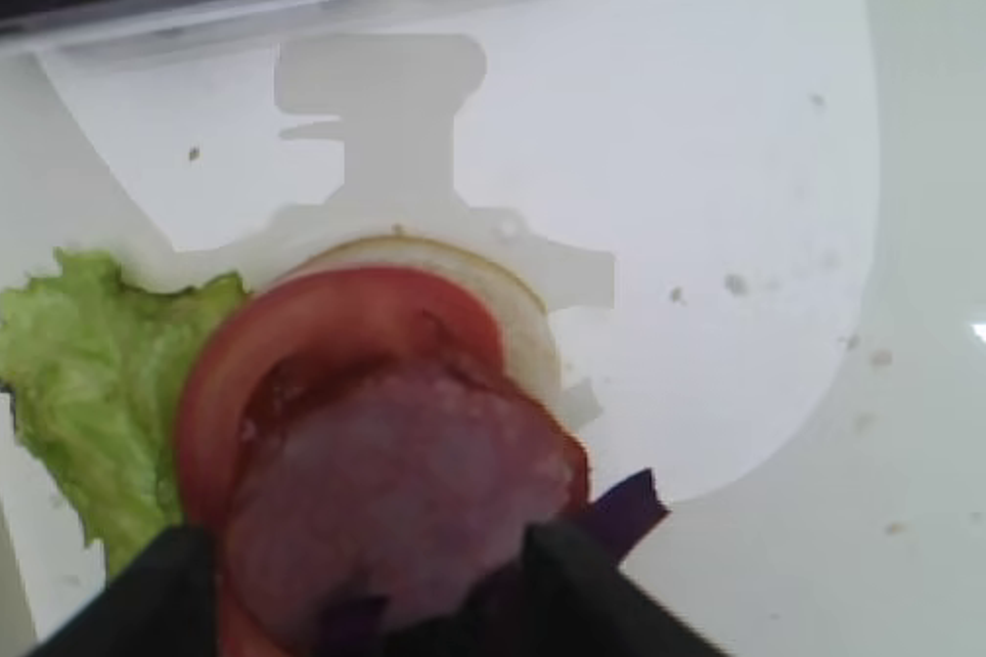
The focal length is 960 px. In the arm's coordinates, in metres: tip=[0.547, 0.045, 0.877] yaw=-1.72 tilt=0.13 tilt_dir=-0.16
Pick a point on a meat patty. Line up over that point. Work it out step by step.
Meat patty: at (405, 487)
Going straight down, the gripper lands at: (366, 484)
Gap right in the picture ≈ 0.006 m
Gap up in the picture ≈ -0.001 m
Picture right, in the arm's axes = (cos(yaw), sin(yaw)) = (cos(-1.72), sin(-1.72)) = (-0.149, -0.989)
Picture up, in the arm's axes = (-sin(yaw), cos(yaw)) = (0.989, -0.149)
Move = gap right × picture right + gap up × picture up = 0.006 × (-0.149, -0.989) + (-0.001) × (0.989, -0.149) = (-0.002, -0.006) m
Target = tip + move = (0.547, 0.045) + (-0.002, -0.006) = (0.545, 0.039) m
Length of the move = √((-0.002)² + (-0.006)²) = 0.006 m
Lined up already (within 0.02 m)? 0.006 < 0.02, so yes
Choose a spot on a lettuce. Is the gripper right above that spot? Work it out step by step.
Lettuce: at (92, 354)
Going straight down, the gripper lands at: (366, 484)
Gap right in the picture ≈ -0.054 m
Gap up in the picture ≈ 0.014 m
Picture right, in the arm's axes = (cos(yaw), sin(yaw)) = (cos(-1.72), sin(-1.72)) = (-0.149, -0.989)
Picture up, in the arm's axes = (-sin(yaw), cos(yaw)) = (0.989, -0.149)
Move = gap right × picture right + gap up × picture up = -0.054 × (-0.149, -0.989) + 0.014 × (0.989, -0.149) = (0.022, 0.051) m
Target = tip + move = (0.547, 0.045) + (0.022, 0.051) = (0.569, 0.096) m
Length of the move = √(0.022² + 0.051²) = 0.056 m
Lined up (within 0.02 m)? 0.056 ≥ 0.02, so no
